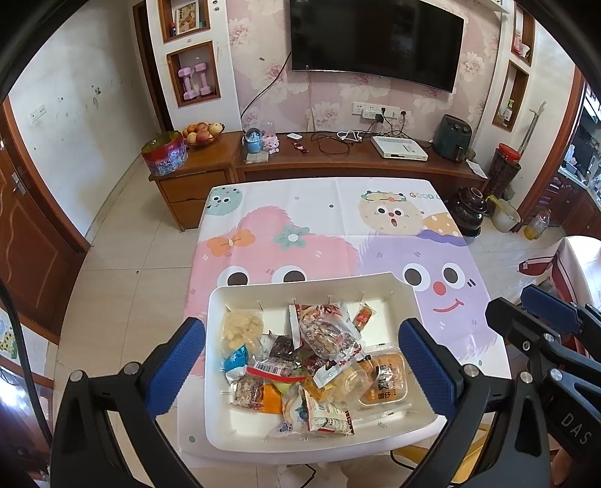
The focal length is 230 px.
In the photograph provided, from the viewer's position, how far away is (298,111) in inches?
49.61

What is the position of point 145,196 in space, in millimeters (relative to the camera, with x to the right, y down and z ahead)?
(-1345, -510, 1643)

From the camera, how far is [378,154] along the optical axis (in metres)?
1.223

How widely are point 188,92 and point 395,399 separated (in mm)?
1603

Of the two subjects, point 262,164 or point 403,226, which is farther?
point 262,164

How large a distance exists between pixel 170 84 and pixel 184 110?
20.5cm

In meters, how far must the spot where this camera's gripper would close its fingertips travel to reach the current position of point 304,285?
0.211

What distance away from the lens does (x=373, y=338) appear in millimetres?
356

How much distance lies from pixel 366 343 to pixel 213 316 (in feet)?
0.807

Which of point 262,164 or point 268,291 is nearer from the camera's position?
point 268,291

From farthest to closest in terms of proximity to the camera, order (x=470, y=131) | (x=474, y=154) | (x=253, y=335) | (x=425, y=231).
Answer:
1. (x=474, y=154)
2. (x=470, y=131)
3. (x=425, y=231)
4. (x=253, y=335)

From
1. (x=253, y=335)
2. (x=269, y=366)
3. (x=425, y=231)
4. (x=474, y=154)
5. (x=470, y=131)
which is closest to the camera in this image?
(x=269, y=366)

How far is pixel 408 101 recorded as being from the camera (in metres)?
1.154

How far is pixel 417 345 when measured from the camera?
87 millimetres

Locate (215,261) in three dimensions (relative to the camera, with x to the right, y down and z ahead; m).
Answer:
(-0.174, 0.014, 0.456)

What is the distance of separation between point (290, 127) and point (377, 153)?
1.919 ft

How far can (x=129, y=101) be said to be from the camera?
1.573 metres

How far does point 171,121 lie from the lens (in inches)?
43.13

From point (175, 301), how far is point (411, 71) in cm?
191.7

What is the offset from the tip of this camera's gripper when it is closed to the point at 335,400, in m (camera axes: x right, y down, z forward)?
(0.050, 0.161, 0.134)

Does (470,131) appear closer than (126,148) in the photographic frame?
Yes

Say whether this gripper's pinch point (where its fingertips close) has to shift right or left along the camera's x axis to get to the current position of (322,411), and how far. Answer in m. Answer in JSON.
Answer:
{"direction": "right", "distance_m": 0.030}

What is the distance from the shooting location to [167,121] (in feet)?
6.996

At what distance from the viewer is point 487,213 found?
1.401 metres

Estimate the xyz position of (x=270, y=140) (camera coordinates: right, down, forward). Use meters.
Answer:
(-0.161, -0.642, 1.182)

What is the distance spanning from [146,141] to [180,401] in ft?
9.592

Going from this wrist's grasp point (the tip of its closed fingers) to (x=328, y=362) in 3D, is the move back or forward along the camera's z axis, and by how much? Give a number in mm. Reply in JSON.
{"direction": "forward", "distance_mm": 149}
